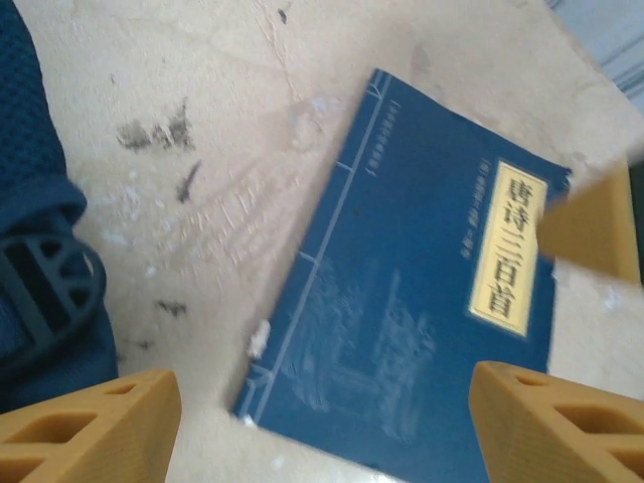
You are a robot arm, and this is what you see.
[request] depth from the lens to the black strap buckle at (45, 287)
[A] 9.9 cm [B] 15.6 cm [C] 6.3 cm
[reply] A
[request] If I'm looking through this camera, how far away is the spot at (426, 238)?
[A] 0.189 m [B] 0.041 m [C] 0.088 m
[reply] A
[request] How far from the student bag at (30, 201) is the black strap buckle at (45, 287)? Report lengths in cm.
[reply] 2.3 cm
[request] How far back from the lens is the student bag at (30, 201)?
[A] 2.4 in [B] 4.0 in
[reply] B
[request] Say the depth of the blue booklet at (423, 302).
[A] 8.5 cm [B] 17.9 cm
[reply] B
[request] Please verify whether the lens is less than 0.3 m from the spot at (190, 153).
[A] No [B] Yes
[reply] B
